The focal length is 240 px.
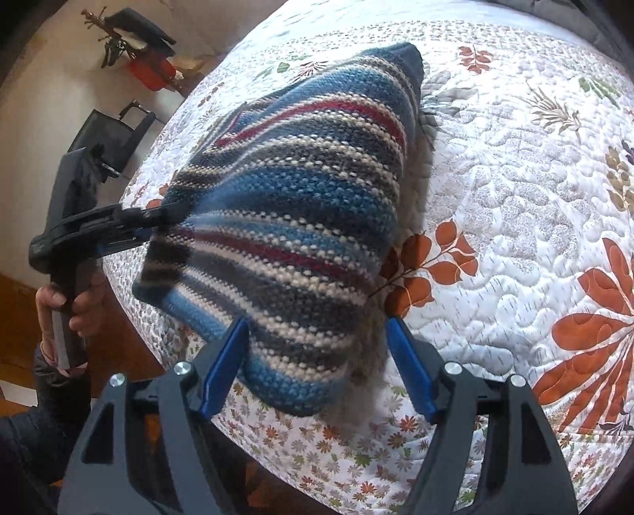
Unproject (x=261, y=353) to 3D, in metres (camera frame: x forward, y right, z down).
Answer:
(0.114, -0.029, 0.046)

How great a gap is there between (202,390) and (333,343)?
64 millimetres

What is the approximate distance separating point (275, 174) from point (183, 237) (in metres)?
0.123

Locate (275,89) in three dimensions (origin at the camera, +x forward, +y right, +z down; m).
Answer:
(0.349, -0.077, -0.302)

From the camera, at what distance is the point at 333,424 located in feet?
0.522

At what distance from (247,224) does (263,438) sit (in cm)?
19.4

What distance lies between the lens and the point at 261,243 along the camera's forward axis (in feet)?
0.403

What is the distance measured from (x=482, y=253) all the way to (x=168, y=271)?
0.867 feet

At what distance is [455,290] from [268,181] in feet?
0.457

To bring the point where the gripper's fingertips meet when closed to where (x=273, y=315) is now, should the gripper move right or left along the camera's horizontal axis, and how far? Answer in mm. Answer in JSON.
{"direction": "left", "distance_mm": 23}

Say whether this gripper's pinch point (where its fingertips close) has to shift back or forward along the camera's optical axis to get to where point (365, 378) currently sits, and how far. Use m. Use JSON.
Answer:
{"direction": "forward", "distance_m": 0.033}

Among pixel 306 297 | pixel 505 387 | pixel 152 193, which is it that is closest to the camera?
pixel 505 387

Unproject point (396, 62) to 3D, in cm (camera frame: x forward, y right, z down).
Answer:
(12.7, 5.6, -14.4)

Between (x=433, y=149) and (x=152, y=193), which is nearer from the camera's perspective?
(x=433, y=149)

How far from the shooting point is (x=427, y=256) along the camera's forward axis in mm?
165

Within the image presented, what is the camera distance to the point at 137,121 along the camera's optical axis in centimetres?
135.7

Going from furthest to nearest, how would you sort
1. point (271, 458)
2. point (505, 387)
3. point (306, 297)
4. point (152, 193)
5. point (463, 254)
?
point (152, 193), point (271, 458), point (463, 254), point (306, 297), point (505, 387)

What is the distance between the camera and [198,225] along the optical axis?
0.185 meters

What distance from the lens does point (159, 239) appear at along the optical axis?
19.8cm

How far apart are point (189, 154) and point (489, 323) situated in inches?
19.56

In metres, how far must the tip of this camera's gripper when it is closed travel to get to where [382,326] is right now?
0.060

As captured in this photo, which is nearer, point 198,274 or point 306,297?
point 306,297

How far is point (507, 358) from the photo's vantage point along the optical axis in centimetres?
11.8

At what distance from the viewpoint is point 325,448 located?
154 mm

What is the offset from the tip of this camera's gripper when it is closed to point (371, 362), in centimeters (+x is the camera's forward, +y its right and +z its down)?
(3.4, 3.7, 3.7)

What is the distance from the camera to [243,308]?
12.9cm

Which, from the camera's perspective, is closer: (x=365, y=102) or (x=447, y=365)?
(x=447, y=365)
